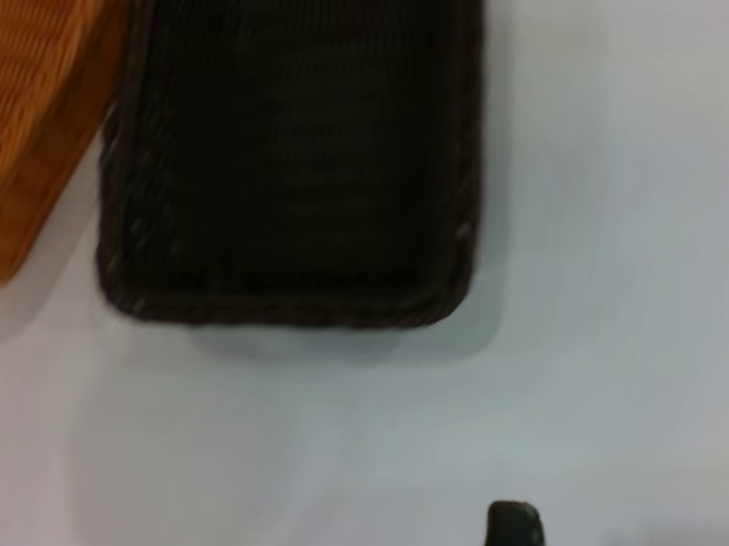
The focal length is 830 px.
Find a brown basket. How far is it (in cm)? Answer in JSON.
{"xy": [292, 162], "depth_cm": 54.2}
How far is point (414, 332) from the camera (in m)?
0.502
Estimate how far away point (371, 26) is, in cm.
55.9
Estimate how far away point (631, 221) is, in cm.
49.3
